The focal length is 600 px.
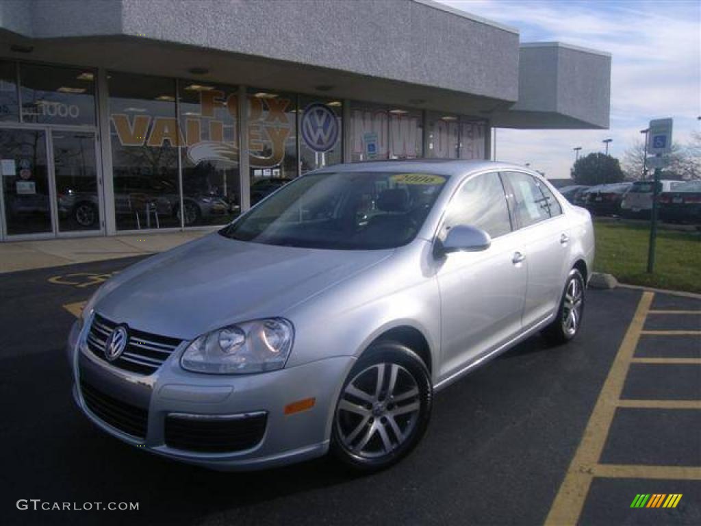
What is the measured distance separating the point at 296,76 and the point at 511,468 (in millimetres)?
12426

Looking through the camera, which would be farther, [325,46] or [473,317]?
[325,46]

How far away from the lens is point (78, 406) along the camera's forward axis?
311 cm

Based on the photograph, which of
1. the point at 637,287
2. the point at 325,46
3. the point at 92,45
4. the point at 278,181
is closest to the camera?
the point at 637,287

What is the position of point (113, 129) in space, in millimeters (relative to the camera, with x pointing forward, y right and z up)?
(13102, -5195, 2916)

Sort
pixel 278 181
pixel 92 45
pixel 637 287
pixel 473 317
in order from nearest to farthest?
pixel 473 317 < pixel 637 287 < pixel 92 45 < pixel 278 181

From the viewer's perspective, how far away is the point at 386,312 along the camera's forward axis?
300 centimetres

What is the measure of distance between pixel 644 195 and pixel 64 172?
19264 millimetres

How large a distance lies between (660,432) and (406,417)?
1.70 metres

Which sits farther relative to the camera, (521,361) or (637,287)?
(637,287)

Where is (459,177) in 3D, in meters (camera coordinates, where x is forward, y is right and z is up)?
(4.00, 0.73, 0.57)

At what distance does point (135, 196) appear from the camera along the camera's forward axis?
1363 cm

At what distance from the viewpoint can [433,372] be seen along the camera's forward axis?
341 cm

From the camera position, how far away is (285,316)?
2693 millimetres

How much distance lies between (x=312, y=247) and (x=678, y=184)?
67.8 ft

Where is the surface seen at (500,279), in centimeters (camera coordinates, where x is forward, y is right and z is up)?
(401, 101, -11)

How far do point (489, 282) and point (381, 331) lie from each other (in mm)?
1187

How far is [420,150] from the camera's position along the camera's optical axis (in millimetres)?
20562

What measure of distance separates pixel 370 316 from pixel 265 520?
1.04 metres

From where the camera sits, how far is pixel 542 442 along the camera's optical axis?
3.53 metres

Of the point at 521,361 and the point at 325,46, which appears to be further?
the point at 325,46

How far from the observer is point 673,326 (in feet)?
20.7

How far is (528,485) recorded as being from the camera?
3.04 meters
